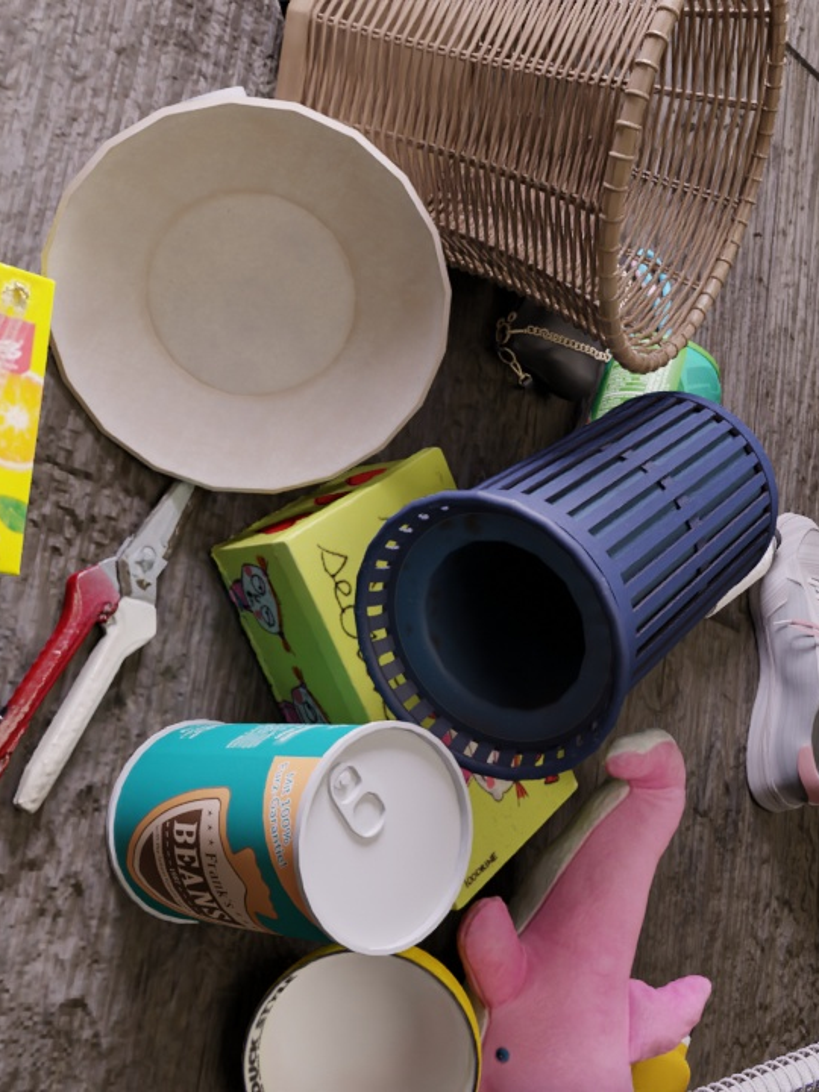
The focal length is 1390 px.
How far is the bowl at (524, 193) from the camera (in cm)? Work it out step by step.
Edge pixels: (407, 170), (633, 171)
Actual span: about 14.0 cm
Apparent span = sqrt((633 - 407)^2 + (171 - 170)^2) = 226 px
Depth = focal length * actual span / apparent span = 1390 * 14.0 / 226 = 86.1 cm
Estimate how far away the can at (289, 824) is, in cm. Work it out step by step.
Edge pixels: (110, 794), (471, 852)
Actual span: about 17.0 cm
Apparent span = sqrt((471 - 110)^2 + (852 - 794)^2) = 366 px
Depth = focal length * actual span / apparent span = 1390 * 17.0 / 366 = 64.6 cm
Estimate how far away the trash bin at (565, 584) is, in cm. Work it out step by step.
Edge pixels: (697, 397), (412, 724)
Actual span: about 22.7 cm
Apparent span = sqrt((697 - 412)^2 + (724 - 397)^2) = 434 px
Depth = focal length * actual span / apparent span = 1390 * 22.7 / 434 = 72.7 cm
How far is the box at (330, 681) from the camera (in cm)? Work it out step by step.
Edge pixels: (318, 486), (487, 883)
Actual span: about 23.4 cm
Apparent span = sqrt((487 - 318)^2 + (883 - 486)^2) = 431 px
Depth = focal length * actual span / apparent span = 1390 * 23.4 / 431 = 75.5 cm
